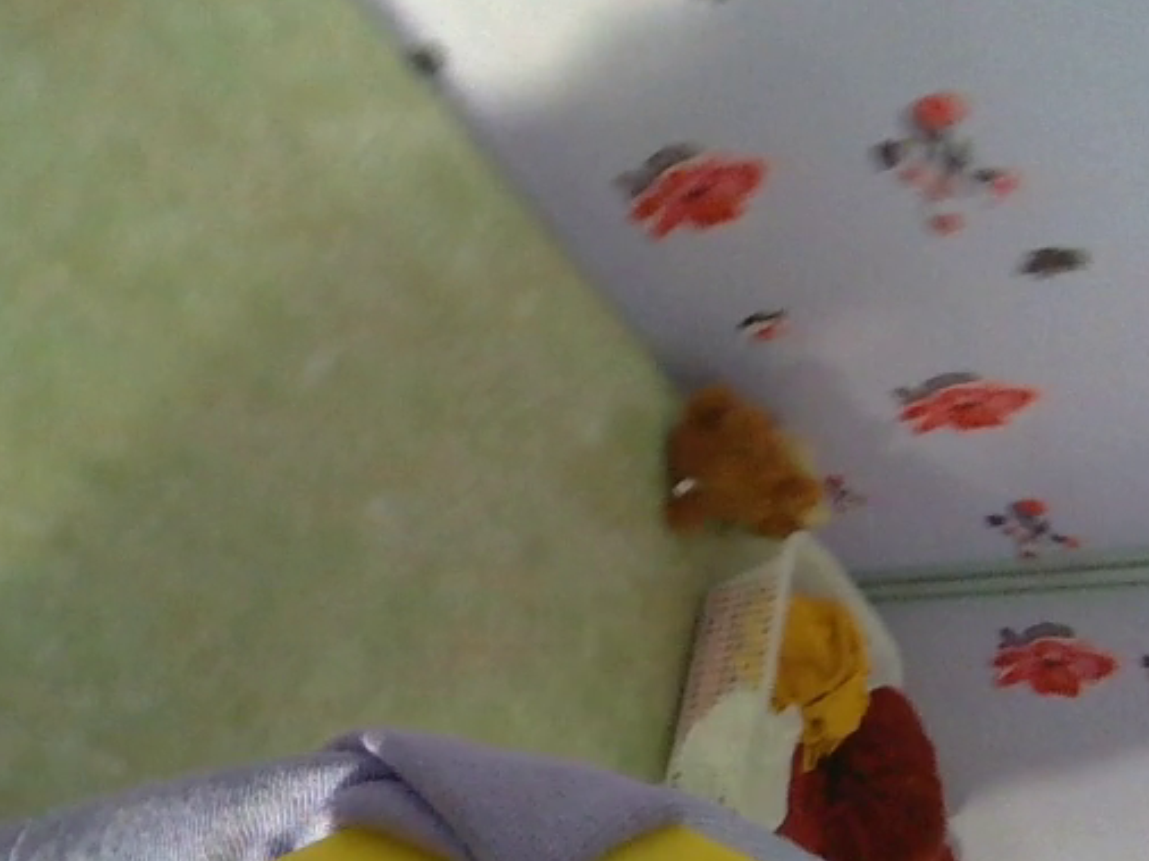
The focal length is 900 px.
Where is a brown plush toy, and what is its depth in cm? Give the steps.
Location: (736, 464)
Opposite edges: (667, 456), (810, 466)
Span in the image = √((810 - 667)² + (466 - 456)²) = 143 px
Actual span ≈ 13.5 cm
Depth = focal length × actual span / span in the image = 900 × 13.5 / 143 = 85.0 cm
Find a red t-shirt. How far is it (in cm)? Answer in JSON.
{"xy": [879, 793], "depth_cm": 77.7}
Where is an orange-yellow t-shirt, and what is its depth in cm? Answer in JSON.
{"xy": [823, 669], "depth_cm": 75.0}
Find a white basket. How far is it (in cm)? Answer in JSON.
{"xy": [732, 657], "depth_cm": 76.6}
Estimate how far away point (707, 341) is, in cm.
85.2
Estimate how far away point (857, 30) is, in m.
0.58
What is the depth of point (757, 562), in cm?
94.5
